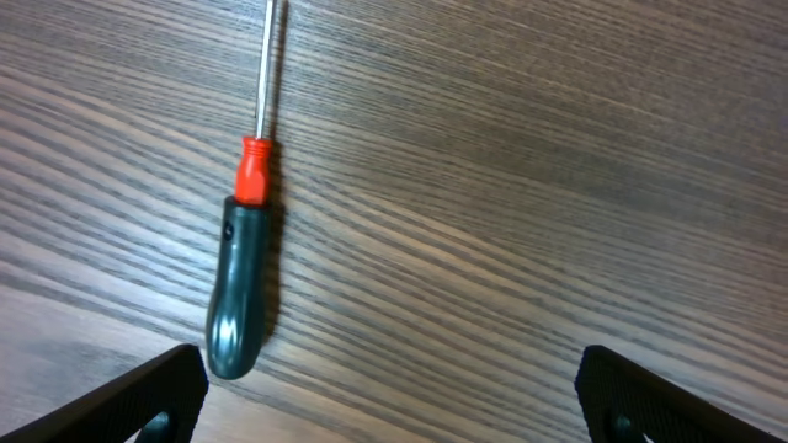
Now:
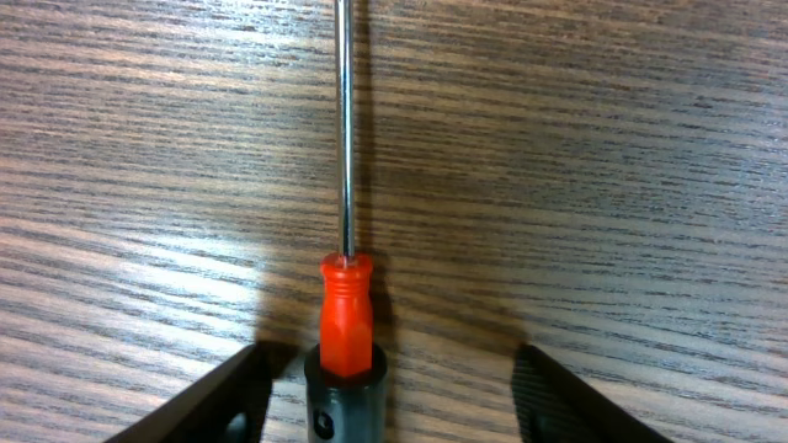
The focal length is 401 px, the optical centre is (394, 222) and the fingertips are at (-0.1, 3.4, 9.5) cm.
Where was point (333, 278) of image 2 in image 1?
[247, 144]
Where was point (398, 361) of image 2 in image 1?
[286, 221]
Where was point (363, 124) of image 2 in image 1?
[277, 68]
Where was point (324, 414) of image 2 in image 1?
[229, 224]
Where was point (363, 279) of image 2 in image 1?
[265, 148]
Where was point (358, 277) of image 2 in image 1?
[262, 146]
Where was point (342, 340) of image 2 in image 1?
[247, 180]
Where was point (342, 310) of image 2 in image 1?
[250, 163]
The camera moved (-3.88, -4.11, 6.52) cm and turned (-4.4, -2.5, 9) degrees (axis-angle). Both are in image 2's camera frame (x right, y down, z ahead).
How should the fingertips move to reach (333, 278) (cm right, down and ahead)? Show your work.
In image 1: (247, 144)
Lens distortion: small
Without the rotation = (247, 144) rotated by (4.4, 2.5, -9) degrees = (252, 136)
Shift in y = 136 - 278 = -142 px
Pixels from centre = 136 - 222 = -86 px
Depth = (focal length * move down - pixels from centre * move ahead) / shift = (401 * (-4.11) - (-86) * 6.52) / (-142) = (-1648.11 - (-560.72)) / (-142) = -1087.39 / (-142) = 7.7 cm
Right of the camera = (x - centre x) * depth / focal length = (333 - 394) * 7.7 / 401 = -1.2 cm
Down from the camera = (y - centre y) * depth / focal length = (278 - 222) * 7.7 / 401 = 1.1 cm
Offset = (right, down, depth) - fingertips = (-1.2, 1.1, 7.7) - (-0.1, 3.4, 9.5) = (-1.1, -2.3, -1.8) cm
Is that point where the fingertips would close? no
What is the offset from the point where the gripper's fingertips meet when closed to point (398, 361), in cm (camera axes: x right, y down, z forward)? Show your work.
In image 1: (286, 221)
Lens distortion: small
Without the rotation = (286, 221) rotated by (4.4, 2.5, -9) degrees = (303, 206)
Shift in y = 206 - 361 = -155 px
Pixels from centre = 206 - 222 = -16 px
Depth = (focal length * move down - pixels from centre * move ahead) / shift = (401 * (-4.11) - (-16) * 6.52) / (-155) = (-1648.11 - (-104.32)) / (-155) = -1543.79 / (-155) = 10.0 cm
Right of the camera = (x - centre x) * depth / focal length = (398 - 394) * 10.0 / 401 = 0.1 cm
Down from the camera = (y - centre y) * depth / focal length = (361 - 222) * 10.0 / 401 = 3.5 cm
Offset = (right, down, depth) - fingertips = (0.1, 3.5, 10.0) - (-0.1, 3.4, 9.5) = (0.2, 0.1, 0.5) cm
Is that point where the fingertips would close? yes
